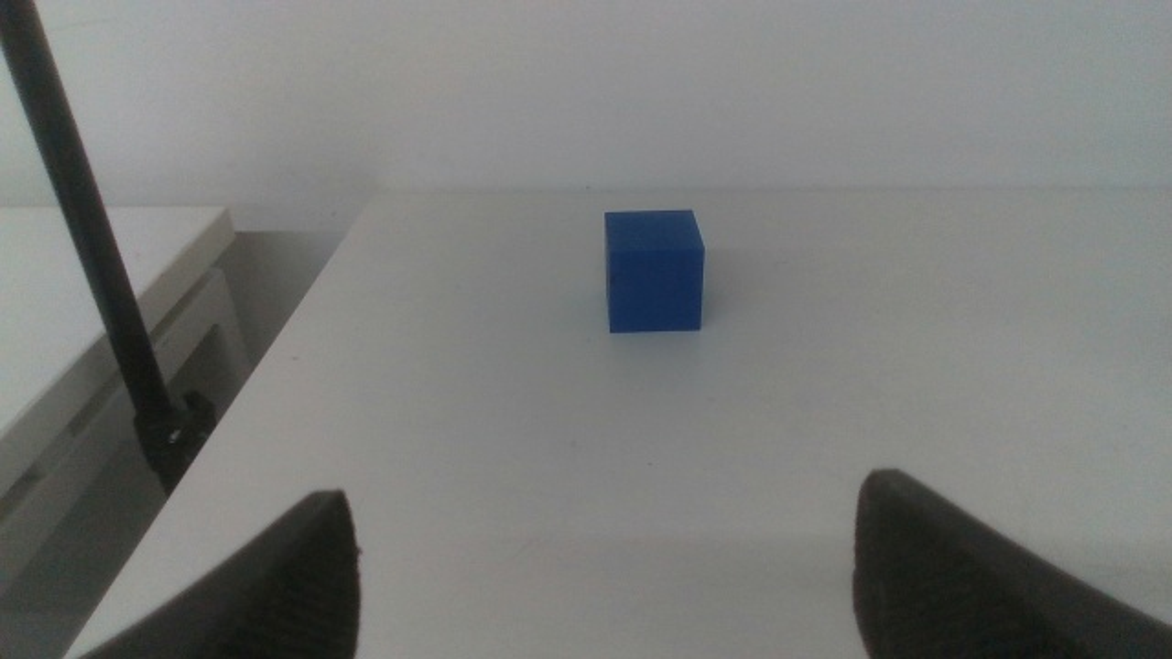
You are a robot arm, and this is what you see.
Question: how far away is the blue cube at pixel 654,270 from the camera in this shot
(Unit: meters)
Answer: Looks like 0.431m.

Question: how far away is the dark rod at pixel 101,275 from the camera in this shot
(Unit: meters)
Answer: Looks like 0.436m.

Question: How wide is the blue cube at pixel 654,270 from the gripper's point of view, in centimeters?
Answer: Just about 5.0cm.

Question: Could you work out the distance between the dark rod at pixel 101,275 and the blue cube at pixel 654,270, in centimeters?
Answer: Close to 28.9cm.

